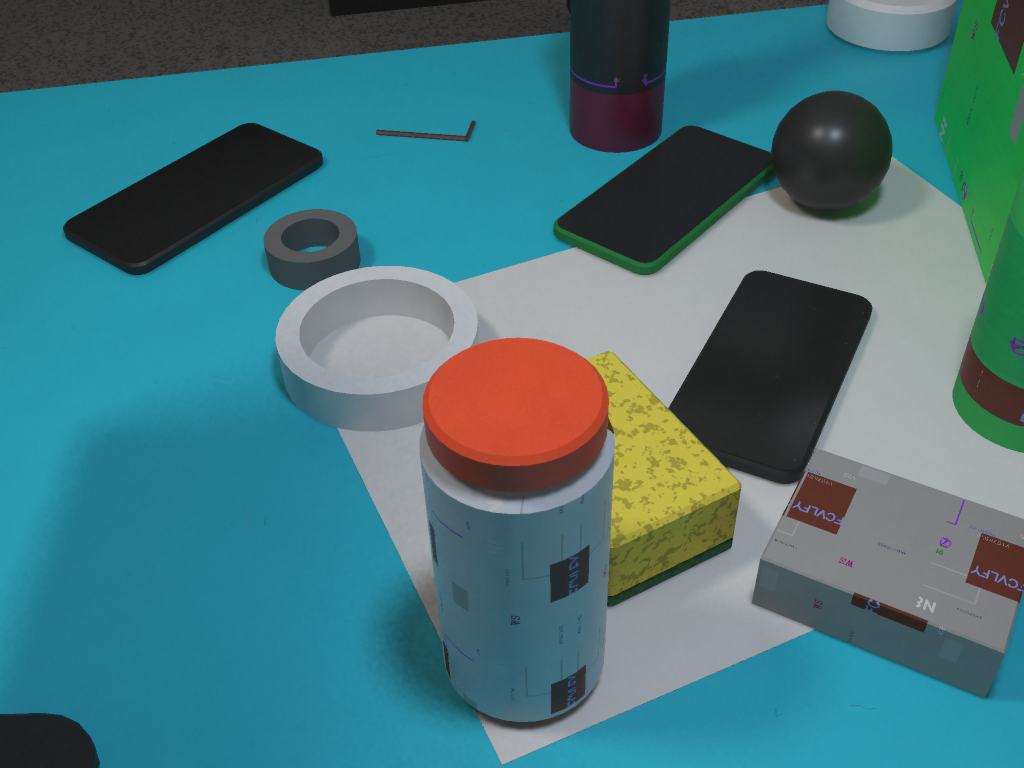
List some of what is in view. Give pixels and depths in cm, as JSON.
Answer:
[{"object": "box", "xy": [896, 570], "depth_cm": 42.9}]

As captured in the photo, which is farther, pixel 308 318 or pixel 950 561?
pixel 308 318

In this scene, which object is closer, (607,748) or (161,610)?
(607,748)

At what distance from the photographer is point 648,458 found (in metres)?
0.462

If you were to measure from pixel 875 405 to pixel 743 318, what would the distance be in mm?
80

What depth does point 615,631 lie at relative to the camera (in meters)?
0.448

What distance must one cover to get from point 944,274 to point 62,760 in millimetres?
487

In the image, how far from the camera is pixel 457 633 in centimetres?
39.2

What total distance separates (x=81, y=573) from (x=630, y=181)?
14.87 inches

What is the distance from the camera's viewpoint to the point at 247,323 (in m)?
0.599

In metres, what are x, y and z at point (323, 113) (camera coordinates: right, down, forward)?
(-0.127, -0.182, 0.763)

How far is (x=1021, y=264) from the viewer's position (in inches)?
18.34

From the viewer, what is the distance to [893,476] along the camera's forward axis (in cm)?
46.5

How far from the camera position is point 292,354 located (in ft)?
1.775

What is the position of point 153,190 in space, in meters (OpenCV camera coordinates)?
(-0.216, -0.117, 0.682)

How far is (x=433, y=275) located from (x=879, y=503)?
0.824 feet

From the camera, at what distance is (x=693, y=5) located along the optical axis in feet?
8.561

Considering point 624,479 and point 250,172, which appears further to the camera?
point 250,172
